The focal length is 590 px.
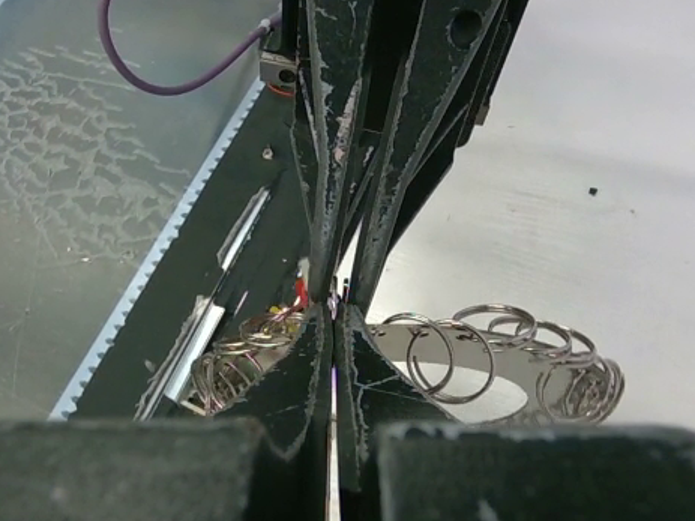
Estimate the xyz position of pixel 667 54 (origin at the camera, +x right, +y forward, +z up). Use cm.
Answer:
(24.9, 45.2, 16.0)

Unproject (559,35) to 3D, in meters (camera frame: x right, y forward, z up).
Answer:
(0.175, 0.479, 0.186)

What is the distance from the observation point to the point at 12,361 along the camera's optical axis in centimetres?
41.3

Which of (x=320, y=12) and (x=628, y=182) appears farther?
(x=628, y=182)

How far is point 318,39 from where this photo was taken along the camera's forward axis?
0.142m

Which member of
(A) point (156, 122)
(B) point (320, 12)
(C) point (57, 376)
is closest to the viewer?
(B) point (320, 12)

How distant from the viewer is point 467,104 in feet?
0.569

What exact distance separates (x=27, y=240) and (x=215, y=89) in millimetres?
199

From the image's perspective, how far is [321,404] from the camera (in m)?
0.085

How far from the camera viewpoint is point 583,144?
0.426 meters

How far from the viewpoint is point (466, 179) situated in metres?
0.429

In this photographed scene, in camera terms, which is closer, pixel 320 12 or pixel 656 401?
pixel 320 12

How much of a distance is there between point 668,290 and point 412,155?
293 millimetres

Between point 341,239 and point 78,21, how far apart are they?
561 millimetres

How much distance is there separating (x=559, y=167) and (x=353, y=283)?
0.317m

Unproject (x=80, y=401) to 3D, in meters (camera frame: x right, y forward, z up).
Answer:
(-0.179, 0.390, -0.094)

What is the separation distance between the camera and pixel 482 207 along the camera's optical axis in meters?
0.416

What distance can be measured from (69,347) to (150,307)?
0.207ft

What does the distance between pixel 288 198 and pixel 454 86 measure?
1.001 ft

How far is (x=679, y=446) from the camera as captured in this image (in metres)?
0.034

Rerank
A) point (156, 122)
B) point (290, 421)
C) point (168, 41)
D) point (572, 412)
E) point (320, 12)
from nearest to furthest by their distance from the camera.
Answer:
point (290, 421) → point (320, 12) → point (572, 412) → point (156, 122) → point (168, 41)

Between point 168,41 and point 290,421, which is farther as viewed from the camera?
point 168,41

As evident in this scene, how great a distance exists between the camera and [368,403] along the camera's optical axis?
0.085 metres
